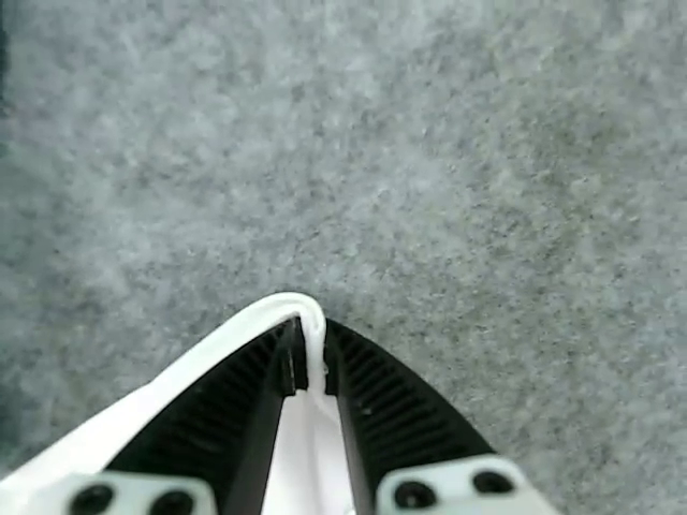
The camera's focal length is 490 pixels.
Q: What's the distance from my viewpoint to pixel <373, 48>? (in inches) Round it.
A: 4 in
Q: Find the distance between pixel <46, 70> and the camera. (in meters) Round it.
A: 0.10 m
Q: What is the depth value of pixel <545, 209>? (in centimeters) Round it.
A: 12 cm
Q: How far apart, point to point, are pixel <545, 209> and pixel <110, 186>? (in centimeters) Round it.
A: 10 cm
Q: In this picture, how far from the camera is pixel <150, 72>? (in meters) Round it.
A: 0.10 m
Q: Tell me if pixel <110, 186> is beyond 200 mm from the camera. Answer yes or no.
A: no
